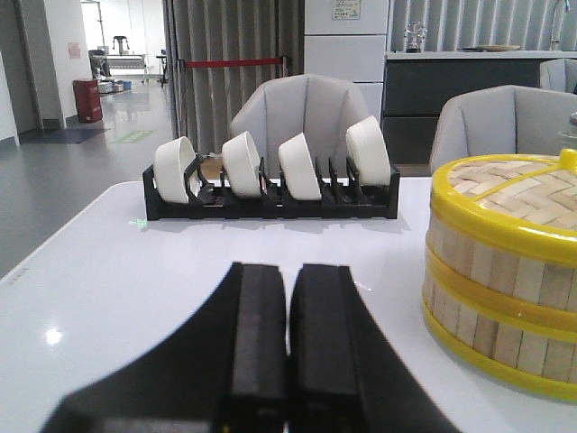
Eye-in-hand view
Input: What depth does the camera see pixel [249, 210] at? In cm, please. A rough figure will do. Just the number.
Output: 71
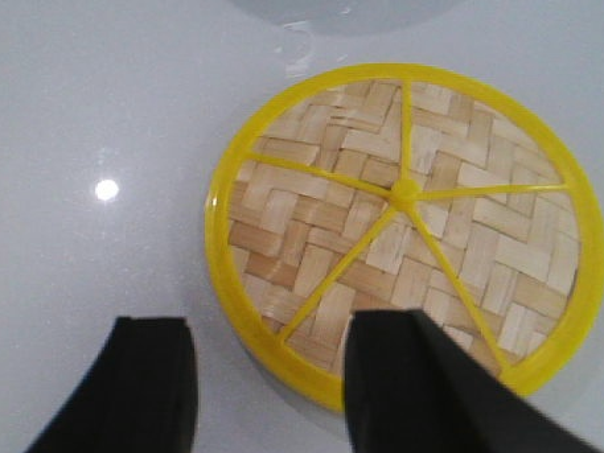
Input: What depth does the camera see pixel [578, 291] at? In cm, please. A rough figure will do. Just the number.
Output: 35
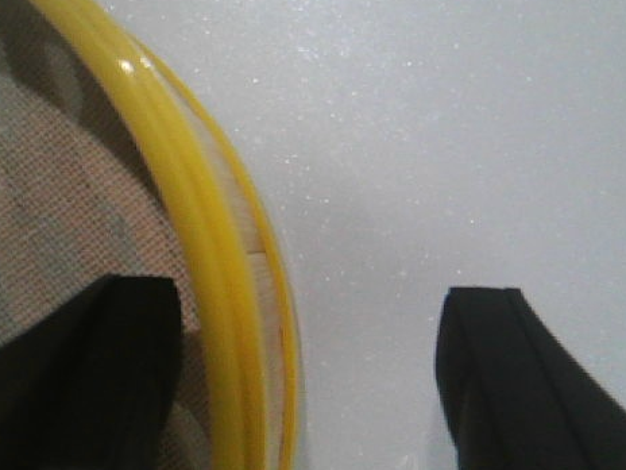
Input: What depth does the camera see pixel [414, 77] at? In cm, please. A rough figure will do. Just the number.
Output: 17
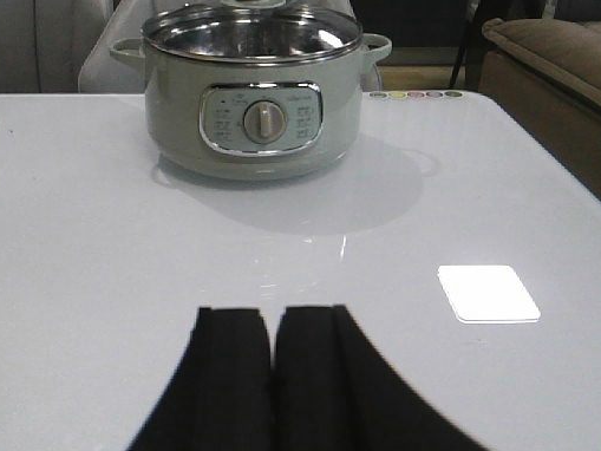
Input: What depth does the camera see pixel [12, 249] at? In cm, please. A rough figure will do. Just the number.
Output: 50
